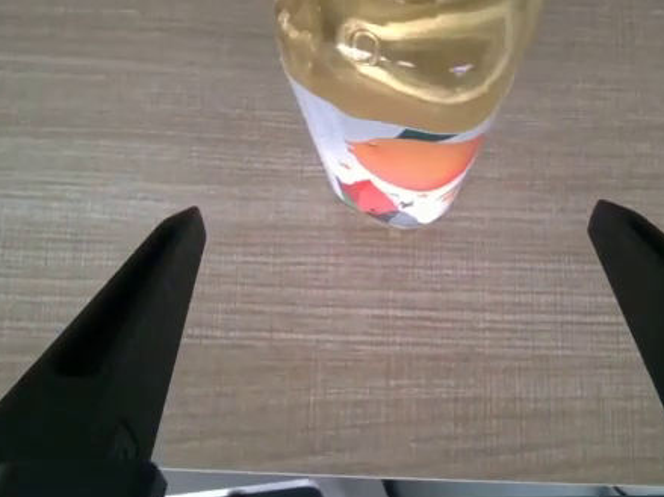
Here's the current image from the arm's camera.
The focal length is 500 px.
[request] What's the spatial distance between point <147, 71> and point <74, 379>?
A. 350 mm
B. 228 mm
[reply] B
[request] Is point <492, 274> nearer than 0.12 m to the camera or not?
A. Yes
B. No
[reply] B
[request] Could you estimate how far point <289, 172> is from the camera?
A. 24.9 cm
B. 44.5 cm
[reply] A
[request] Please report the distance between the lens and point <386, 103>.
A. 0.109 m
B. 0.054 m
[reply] A
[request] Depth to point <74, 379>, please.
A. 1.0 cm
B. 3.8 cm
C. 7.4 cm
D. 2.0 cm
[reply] C
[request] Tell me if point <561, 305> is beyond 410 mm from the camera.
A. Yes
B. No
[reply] B
